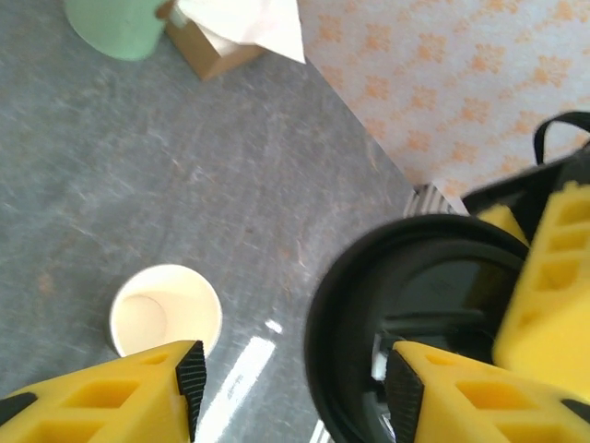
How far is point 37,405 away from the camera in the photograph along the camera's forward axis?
0.061m

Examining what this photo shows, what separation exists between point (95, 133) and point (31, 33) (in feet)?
0.410

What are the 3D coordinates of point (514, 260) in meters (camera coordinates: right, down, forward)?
(0.068, 0.012, 0.108)

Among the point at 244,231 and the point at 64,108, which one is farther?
the point at 244,231

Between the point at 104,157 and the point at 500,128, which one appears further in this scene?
the point at 500,128

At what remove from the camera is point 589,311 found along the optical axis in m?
0.086

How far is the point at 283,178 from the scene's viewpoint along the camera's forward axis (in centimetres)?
55.4

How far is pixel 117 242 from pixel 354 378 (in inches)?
13.86

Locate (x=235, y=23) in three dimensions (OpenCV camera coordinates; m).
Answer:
(-0.079, -0.284, 0.516)

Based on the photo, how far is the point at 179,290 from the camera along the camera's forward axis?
340 millimetres

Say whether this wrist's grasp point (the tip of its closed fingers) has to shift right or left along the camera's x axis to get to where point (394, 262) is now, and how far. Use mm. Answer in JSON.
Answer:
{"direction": "right", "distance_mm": 29}

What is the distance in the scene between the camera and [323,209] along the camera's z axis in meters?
0.586

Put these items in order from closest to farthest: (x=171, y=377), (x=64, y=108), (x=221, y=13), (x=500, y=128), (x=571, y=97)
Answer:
1. (x=171, y=377)
2. (x=64, y=108)
3. (x=221, y=13)
4. (x=571, y=97)
5. (x=500, y=128)

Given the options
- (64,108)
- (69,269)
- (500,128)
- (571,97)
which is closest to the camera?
(69,269)

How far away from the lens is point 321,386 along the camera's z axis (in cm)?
10.9

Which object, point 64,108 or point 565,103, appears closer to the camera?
point 64,108

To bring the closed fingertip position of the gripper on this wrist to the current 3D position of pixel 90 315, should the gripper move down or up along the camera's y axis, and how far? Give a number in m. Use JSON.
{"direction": "down", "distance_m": 0.057}

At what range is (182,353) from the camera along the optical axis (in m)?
0.082

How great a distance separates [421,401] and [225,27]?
540 millimetres

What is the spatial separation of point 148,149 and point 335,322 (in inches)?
15.55

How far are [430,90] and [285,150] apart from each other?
1.048 ft

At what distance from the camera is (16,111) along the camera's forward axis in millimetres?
364

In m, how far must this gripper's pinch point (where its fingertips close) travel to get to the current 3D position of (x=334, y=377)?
0.022

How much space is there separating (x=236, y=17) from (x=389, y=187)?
0.403 m

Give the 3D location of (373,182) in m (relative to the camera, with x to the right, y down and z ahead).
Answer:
(0.158, -0.076, 0.688)

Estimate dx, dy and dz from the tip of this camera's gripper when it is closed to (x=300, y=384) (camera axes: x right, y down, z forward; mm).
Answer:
(12, 177, 379)

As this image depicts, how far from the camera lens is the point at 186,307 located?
0.349 m
